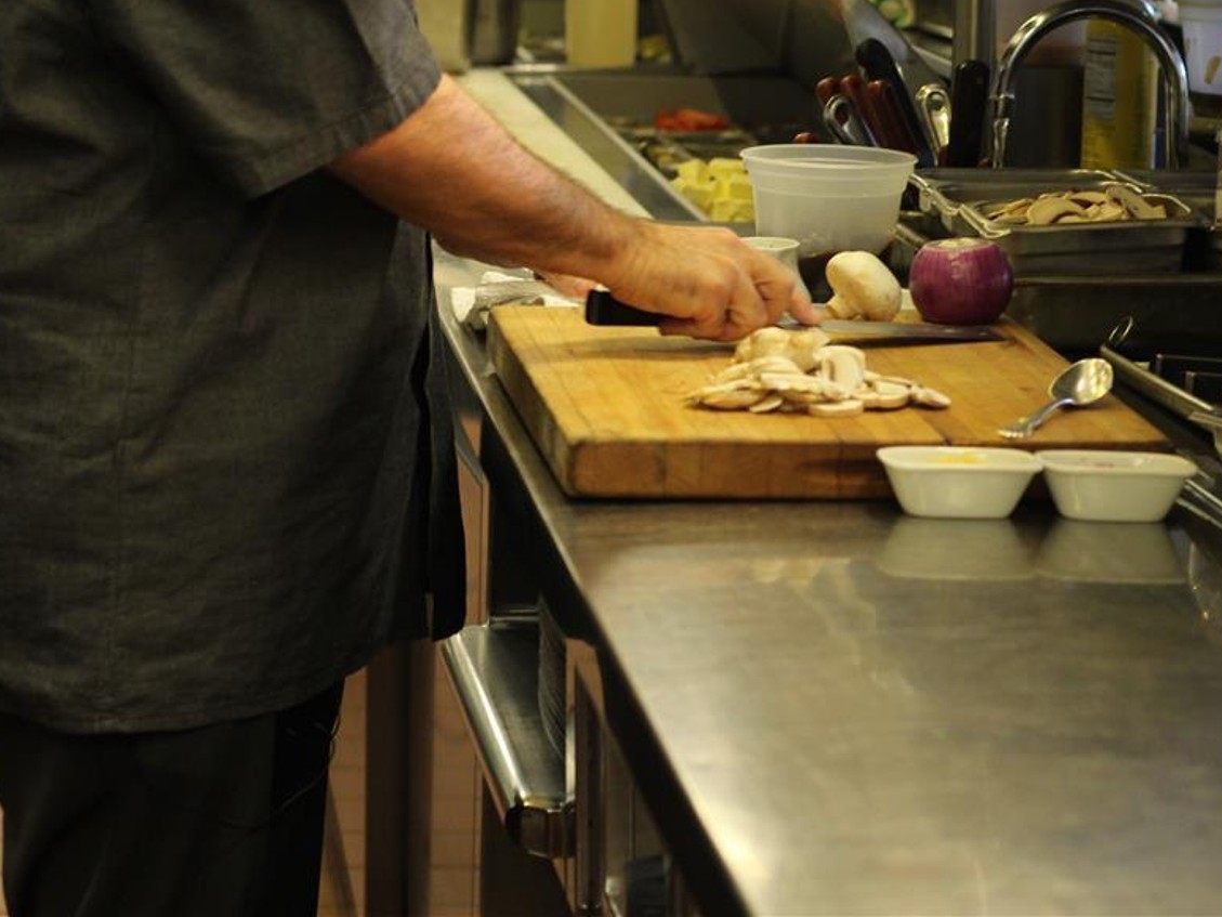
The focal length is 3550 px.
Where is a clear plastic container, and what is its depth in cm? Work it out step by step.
Location: (828, 194)
Edges: (751, 188), (898, 200)
Size in pixels = √((898 − 751)² + (200 − 188)²) = 147 px
Real size ≈ 12.3 cm
Depth = focal length × real size / size in pixels = 3550 × 12.3 / 147 = 297.0 cm
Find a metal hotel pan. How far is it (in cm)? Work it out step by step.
Location: (1082, 235)
Edges: (955, 223), (1198, 226)
Size in pixels = √((1198 − 955)² + (226 − 223)²) = 243 px
Real size ≈ 19.4 cm
Depth = focal length × real size / size in pixels = 3550 × 19.4 / 243 = 283.4 cm
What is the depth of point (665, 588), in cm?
229.1
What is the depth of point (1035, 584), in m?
2.32
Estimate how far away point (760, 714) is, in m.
2.11
